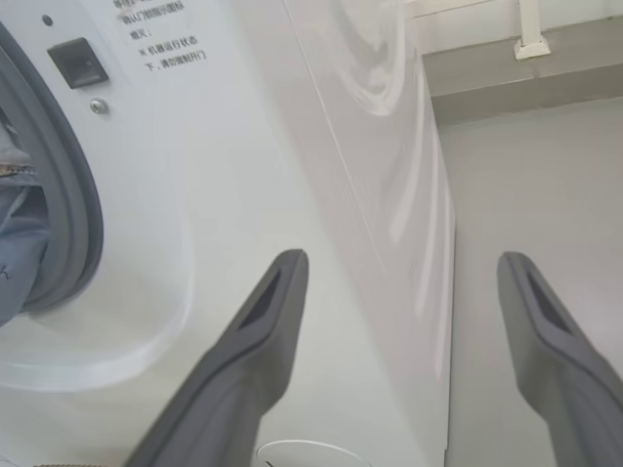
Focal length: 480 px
Operator: Tell me if the surface at [412, 341] is farther away than the washing machine at [310, 81]. Reply YES or NO.
Robot: YES
Operator: distance from camera to the surface at [536, 328]? Roughly is fine. Tell me briefly.
Robot: Roughly 8 cm from the viewpoint.
Operator: I want to know how far the surface at [124, 192] is from the washing machine at [310, 81]. Roughly is fine. Tell me briefly.
Robot: The distance is about 13 cm.
Operator: Tell me the distance between the camera and the surface at [421, 210]. Roughly is fine. Tell me briefly.
Robot: It's about 46 cm away.
